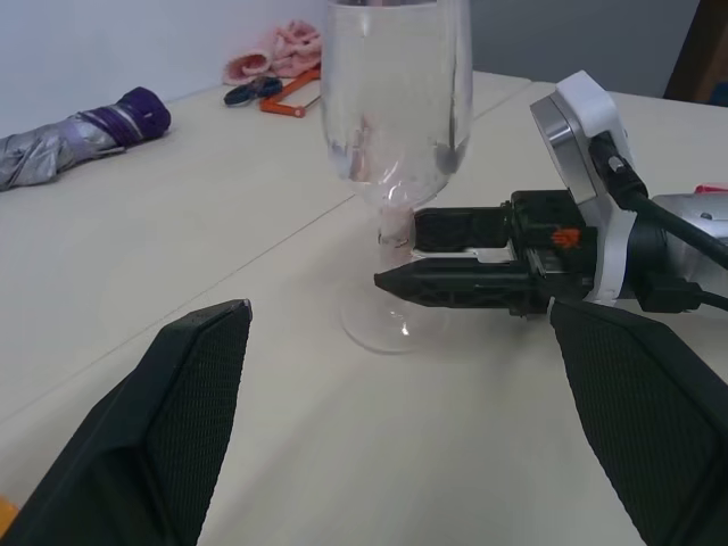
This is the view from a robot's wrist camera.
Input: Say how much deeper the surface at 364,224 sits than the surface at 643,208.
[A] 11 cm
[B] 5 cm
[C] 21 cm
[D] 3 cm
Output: [C] 21 cm
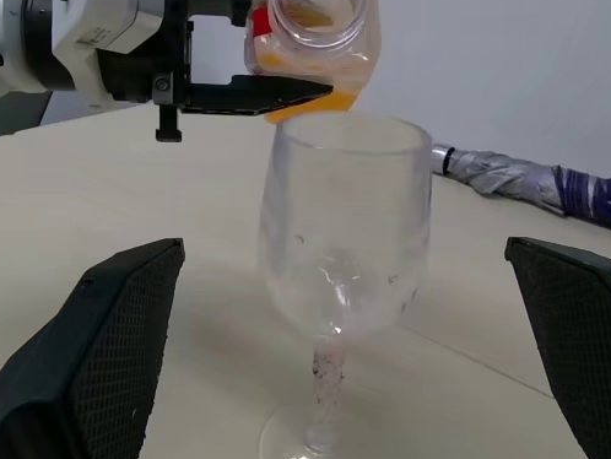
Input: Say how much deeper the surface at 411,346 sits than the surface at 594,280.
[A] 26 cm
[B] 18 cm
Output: [A] 26 cm
